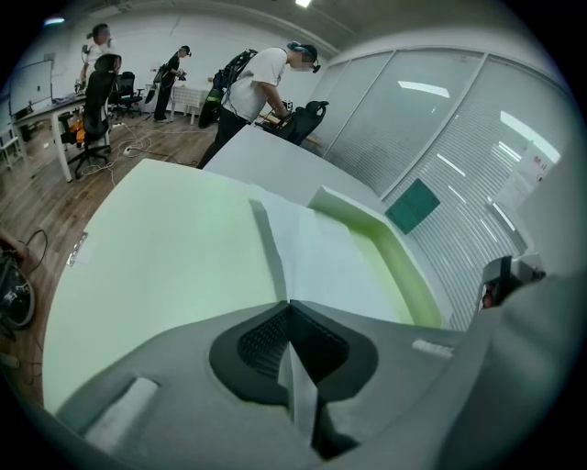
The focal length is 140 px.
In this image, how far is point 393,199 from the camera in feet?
2.80

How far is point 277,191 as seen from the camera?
287 millimetres

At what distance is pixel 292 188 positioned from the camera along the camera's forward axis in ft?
1.08

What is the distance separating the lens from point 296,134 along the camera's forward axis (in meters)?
1.17

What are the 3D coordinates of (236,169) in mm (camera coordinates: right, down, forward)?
(-117, -140, 269)

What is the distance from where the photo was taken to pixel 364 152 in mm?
1160

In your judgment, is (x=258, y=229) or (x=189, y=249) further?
(x=258, y=229)

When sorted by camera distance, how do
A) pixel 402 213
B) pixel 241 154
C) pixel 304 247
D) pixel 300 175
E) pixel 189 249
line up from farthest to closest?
pixel 402 213 > pixel 300 175 > pixel 241 154 > pixel 304 247 > pixel 189 249

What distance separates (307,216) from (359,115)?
1.87m

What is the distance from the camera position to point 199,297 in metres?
0.10

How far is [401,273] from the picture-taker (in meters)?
0.24

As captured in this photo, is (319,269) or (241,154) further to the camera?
(241,154)

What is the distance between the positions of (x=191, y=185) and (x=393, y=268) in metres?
0.41

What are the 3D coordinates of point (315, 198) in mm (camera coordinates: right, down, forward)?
(46, -69, 258)

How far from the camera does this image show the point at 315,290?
0.16 meters

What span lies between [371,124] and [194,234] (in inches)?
68.97

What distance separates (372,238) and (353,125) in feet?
5.72

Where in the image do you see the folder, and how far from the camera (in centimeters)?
(326,257), 19.8 centimeters
